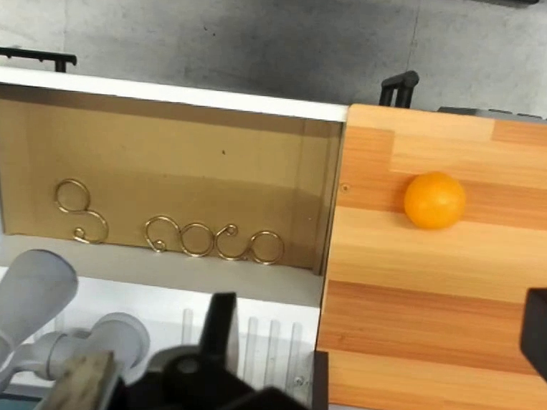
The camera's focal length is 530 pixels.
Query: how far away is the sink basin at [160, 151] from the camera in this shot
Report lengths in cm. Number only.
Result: 50.5
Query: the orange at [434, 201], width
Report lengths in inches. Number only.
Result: 2.0
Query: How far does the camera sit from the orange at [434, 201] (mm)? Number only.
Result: 411
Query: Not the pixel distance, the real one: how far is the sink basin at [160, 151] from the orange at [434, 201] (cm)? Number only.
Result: 26.3
